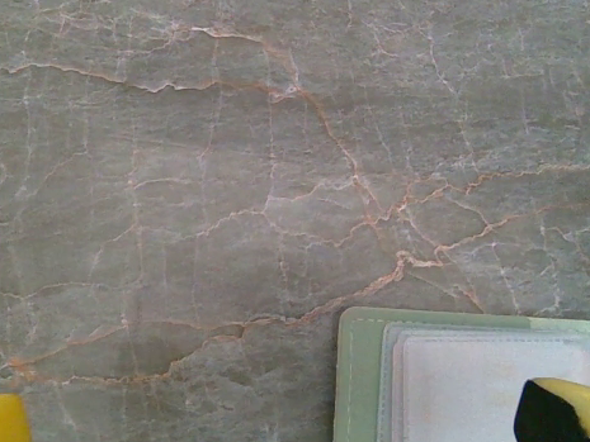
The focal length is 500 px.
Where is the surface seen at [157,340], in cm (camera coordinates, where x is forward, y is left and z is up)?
(15.2, 4.3, -3.7)

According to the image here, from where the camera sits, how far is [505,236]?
0.532 feet

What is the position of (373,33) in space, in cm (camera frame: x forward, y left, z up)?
(17.1, -2.6, 6.4)

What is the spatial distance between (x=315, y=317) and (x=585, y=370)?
84 millimetres

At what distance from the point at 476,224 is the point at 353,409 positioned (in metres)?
0.070

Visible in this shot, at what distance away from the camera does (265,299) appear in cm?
15.6

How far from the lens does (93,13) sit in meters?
0.167

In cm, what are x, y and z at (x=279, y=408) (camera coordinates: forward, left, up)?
(15.1, 0.5, -5.7)

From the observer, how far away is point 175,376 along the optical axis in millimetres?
151

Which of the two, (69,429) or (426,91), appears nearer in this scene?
(69,429)

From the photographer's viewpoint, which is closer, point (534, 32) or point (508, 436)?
point (508, 436)

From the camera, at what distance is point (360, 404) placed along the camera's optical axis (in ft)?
0.500

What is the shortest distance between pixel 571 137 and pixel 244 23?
11.5 centimetres

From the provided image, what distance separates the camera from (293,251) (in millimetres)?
158

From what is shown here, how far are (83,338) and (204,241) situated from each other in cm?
4.9

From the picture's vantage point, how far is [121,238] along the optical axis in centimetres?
15.6

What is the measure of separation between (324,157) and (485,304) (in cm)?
6.8

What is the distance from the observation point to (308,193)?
0.161 m

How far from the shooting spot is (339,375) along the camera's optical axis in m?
0.153

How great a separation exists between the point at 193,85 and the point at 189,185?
3.4 cm
